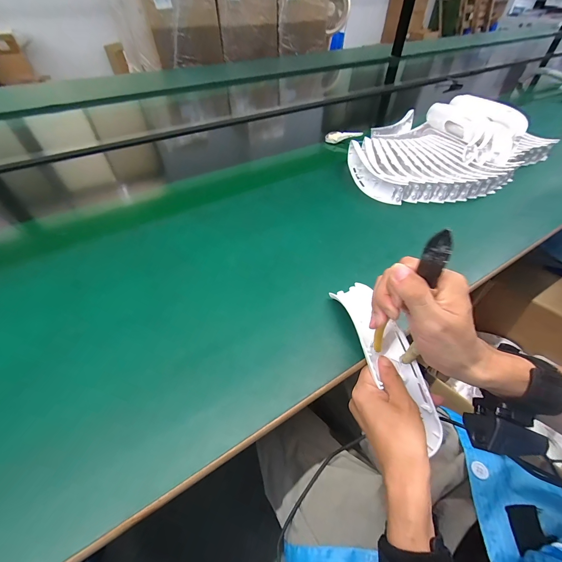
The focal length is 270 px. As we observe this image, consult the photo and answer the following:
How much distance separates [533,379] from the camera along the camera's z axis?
0.23 m

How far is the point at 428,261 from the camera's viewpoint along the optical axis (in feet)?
0.69

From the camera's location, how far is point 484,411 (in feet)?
0.85

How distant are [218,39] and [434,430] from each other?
6.246 ft

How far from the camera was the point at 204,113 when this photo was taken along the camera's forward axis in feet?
5.33

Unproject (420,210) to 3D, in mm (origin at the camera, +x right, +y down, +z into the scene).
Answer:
(265, -134, 510)

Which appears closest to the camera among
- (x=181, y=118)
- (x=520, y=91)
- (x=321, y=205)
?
(x=321, y=205)

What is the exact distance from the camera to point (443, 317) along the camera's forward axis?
0.21 m

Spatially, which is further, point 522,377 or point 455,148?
point 455,148

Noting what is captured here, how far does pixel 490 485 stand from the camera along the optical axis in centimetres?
33.4

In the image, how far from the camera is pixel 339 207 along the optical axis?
505 mm

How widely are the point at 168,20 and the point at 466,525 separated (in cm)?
191.3

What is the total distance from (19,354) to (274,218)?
0.39m

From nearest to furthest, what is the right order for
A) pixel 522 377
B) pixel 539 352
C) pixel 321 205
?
pixel 522 377, pixel 321 205, pixel 539 352

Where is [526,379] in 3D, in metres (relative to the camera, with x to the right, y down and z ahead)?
(0.209, 0.084, 0.229)

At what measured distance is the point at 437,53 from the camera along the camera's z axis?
1.73 meters

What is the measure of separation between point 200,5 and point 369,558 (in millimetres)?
1972

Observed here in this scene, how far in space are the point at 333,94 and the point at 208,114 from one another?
857mm

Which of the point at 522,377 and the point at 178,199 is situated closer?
the point at 522,377

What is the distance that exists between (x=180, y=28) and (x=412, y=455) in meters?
1.87

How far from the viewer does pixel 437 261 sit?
20.6 centimetres

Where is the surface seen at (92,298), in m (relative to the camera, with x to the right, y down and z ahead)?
(-0.255, 0.024, 0.364)
